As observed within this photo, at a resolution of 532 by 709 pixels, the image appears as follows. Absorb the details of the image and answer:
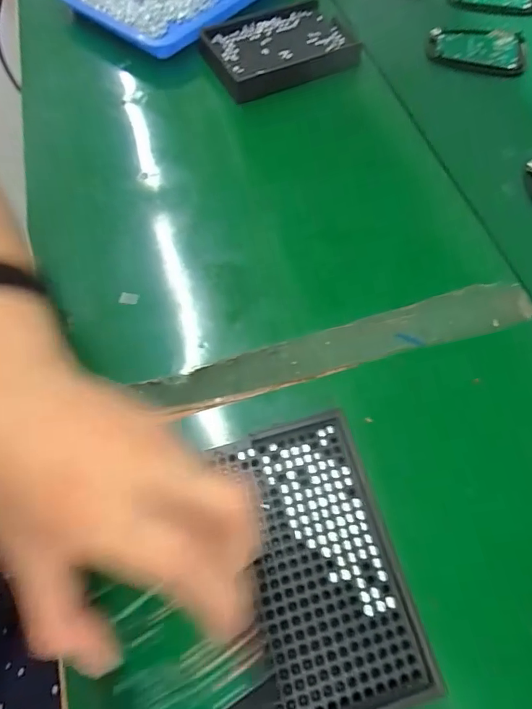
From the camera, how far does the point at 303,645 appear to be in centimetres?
24.5

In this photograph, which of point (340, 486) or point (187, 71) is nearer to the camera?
point (340, 486)

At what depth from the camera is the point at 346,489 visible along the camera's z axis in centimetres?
27.3

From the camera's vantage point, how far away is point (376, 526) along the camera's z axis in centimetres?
26.6

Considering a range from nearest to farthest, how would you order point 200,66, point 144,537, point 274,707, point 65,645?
point 144,537, point 65,645, point 274,707, point 200,66

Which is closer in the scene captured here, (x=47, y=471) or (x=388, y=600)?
(x=47, y=471)

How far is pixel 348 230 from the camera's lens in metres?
0.564

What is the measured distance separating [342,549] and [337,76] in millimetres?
422

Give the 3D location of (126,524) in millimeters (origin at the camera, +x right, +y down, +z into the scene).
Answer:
(-43, 52, 157)

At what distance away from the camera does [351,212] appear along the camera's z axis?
1.796 ft

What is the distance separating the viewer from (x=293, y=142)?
0.474 meters

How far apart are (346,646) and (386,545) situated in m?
0.050

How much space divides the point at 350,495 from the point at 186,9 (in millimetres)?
517

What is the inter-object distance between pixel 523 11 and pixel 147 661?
662 mm

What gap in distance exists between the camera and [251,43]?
0.442 m

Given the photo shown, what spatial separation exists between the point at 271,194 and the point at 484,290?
27.5 cm

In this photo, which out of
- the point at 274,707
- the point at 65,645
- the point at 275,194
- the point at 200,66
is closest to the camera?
the point at 65,645

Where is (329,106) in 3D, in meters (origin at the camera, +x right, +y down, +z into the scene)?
(0.066, -0.255, 0.453)

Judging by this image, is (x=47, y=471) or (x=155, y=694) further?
(x=155, y=694)

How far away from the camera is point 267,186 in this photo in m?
0.511

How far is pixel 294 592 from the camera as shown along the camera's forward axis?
254 mm

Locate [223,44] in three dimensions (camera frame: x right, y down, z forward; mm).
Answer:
(-41, -313, 441)

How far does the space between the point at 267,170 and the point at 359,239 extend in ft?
0.489
